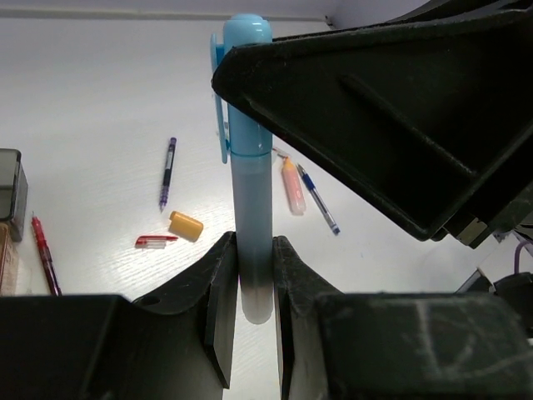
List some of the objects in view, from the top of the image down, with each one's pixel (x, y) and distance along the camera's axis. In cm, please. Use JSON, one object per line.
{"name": "purple pen", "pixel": [170, 156], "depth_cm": 46.3}
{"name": "blue ballpoint pen", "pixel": [305, 177], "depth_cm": 55.7}
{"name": "orange cylindrical cap", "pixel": [185, 227], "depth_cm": 41.6}
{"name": "red pen", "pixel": [43, 250], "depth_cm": 34.2}
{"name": "brown box", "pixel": [8, 253], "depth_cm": 29.9}

